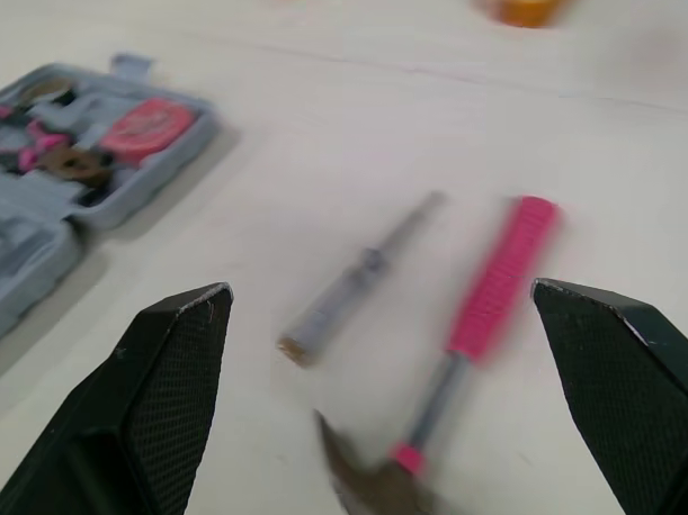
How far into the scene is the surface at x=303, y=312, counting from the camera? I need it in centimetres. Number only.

21.0

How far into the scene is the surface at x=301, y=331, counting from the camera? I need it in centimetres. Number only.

20.2

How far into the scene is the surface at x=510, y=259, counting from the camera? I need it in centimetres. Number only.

19.9

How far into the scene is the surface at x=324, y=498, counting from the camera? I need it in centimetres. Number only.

15.9

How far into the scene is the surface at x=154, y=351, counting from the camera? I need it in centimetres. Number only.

6.6

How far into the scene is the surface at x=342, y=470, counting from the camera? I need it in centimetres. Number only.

16.3

